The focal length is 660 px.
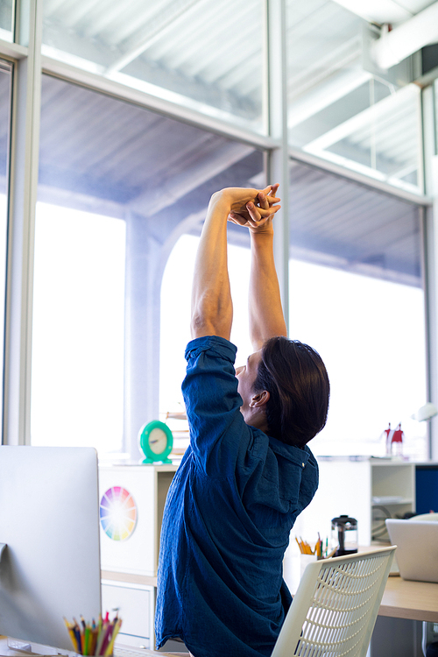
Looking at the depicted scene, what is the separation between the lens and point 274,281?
158 centimetres

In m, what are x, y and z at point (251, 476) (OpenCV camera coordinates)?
(0.06, 0.25, 1.11)

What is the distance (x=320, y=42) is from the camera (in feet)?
13.7

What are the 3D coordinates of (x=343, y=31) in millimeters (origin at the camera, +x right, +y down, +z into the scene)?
(816, -1943, 4309)

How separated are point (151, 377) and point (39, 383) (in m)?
0.61

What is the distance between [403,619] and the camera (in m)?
2.19

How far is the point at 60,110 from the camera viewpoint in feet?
9.79

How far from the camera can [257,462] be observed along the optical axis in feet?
3.57

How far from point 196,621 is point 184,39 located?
3180 mm

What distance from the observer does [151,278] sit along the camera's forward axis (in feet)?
10.7

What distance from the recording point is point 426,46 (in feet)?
16.3

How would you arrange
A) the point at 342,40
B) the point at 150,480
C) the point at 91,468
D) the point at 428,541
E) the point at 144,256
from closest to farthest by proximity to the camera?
1. the point at 91,468
2. the point at 428,541
3. the point at 150,480
4. the point at 144,256
5. the point at 342,40

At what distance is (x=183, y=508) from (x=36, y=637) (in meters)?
0.32

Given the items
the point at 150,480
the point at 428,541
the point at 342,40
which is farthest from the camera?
the point at 342,40

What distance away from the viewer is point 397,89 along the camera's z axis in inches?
191

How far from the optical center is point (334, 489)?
3686 millimetres

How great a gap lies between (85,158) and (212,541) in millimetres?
2341

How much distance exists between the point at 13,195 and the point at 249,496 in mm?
2035

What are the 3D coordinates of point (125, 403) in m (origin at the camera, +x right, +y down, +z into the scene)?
(-0.44, 0.35, 3.10)

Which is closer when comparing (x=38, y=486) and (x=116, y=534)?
(x=38, y=486)

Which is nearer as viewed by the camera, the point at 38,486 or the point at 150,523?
the point at 38,486

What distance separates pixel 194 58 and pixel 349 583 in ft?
10.2

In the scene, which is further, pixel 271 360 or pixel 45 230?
pixel 45 230
